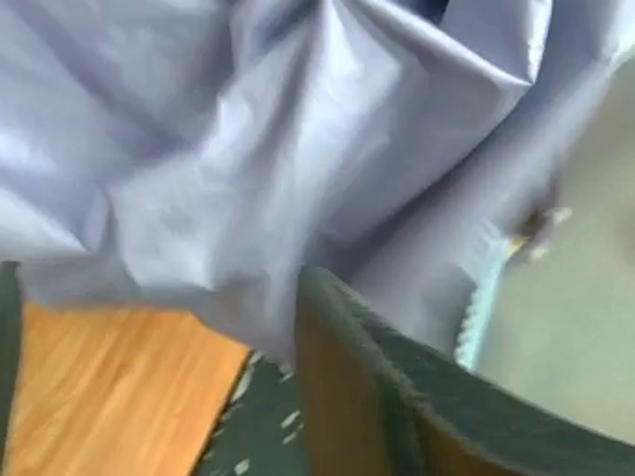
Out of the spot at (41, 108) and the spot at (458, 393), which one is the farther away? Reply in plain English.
Of the spot at (41, 108) and the spot at (458, 393), the more distant from the viewpoint is the spot at (41, 108).
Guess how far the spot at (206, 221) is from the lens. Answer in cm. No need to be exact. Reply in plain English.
The distance between the lens and the spot at (206, 221) is 15 centimetres.
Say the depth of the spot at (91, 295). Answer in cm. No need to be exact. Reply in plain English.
From where the picture was taken, the spot at (91, 295) is about 16 centimetres away.
